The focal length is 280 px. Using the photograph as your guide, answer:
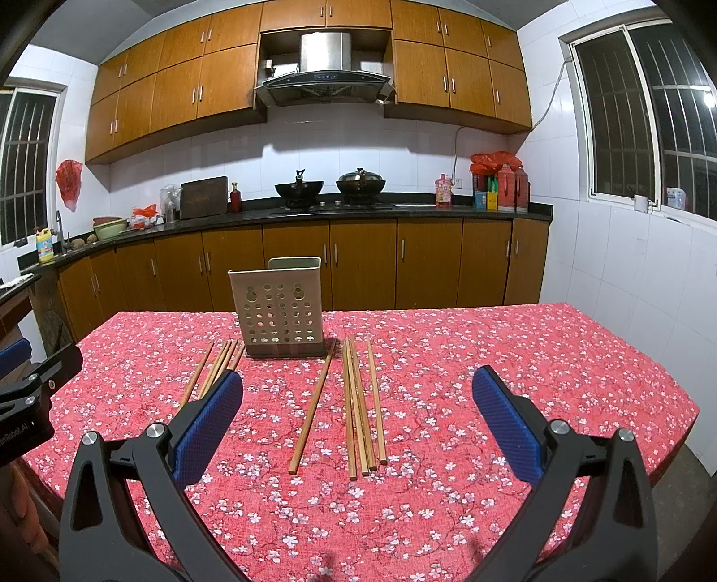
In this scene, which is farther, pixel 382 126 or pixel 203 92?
pixel 382 126

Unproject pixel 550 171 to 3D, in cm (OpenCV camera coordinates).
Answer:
(138.4, -85.5, 149.4)

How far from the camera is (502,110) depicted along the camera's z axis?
4.912ft

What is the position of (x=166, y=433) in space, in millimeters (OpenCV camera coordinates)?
(-58, 43, 60)

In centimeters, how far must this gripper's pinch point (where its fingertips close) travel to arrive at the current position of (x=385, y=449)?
17.2

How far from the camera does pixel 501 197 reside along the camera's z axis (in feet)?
5.71

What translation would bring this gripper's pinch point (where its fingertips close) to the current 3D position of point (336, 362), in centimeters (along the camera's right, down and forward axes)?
(-3.3, 7.1, 27.6)

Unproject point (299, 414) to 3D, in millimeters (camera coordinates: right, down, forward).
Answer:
(-69, 146, 297)

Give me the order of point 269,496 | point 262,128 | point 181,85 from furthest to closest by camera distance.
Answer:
point 262,128, point 181,85, point 269,496

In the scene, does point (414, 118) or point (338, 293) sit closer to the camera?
point (338, 293)

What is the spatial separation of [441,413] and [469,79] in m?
2.09

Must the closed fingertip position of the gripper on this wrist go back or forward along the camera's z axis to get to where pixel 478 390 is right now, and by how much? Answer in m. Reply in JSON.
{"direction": "back", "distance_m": 0.026}

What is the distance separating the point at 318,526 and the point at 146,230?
2.05 metres

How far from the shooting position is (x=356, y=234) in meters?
1.51

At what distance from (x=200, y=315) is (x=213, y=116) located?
157.7cm

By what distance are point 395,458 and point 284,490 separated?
0.11 meters

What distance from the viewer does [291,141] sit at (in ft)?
5.87

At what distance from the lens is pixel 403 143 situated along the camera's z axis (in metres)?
1.88

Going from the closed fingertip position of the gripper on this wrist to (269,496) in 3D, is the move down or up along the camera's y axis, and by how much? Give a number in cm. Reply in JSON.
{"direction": "down", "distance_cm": 14.9}

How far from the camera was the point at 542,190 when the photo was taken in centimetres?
162.3

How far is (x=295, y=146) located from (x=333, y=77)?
24.97 inches

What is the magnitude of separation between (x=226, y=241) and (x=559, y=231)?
2.15m

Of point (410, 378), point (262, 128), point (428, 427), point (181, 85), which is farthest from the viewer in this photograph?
point (262, 128)

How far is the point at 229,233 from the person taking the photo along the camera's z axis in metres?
1.42

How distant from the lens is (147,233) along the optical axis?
136.2 centimetres

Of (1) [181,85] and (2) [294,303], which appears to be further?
(1) [181,85]

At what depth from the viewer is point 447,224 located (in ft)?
5.05
